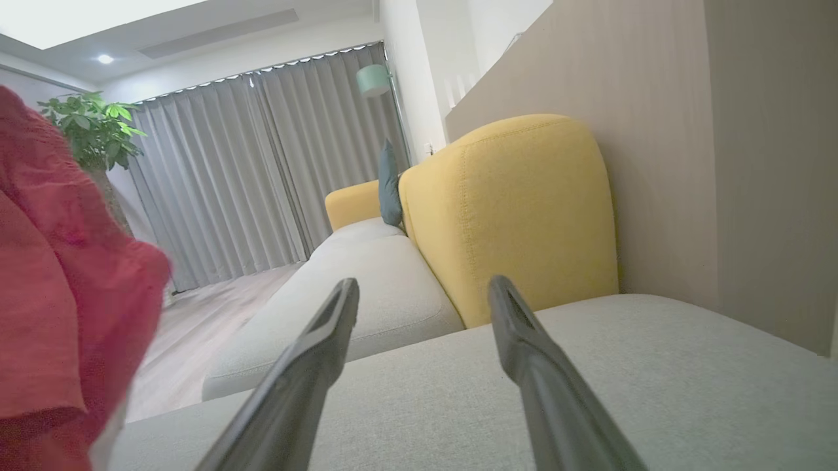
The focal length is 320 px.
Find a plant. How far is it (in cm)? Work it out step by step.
Location: (88, 118)
Endpoints: (89, 93), (97, 169)
Span in the image = sqrt((97 - 89)^2 + (169 - 93)^2) = 76 px
Physical span: about 63.7 cm
Depth = focal length * physical span / span in the image = 320 * 63.7 / 76 = 268.2 cm
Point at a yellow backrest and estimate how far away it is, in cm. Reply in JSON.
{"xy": [507, 197], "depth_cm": 55.9}
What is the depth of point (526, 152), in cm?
55.3
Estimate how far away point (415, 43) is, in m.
1.929
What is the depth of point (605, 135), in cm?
60.2
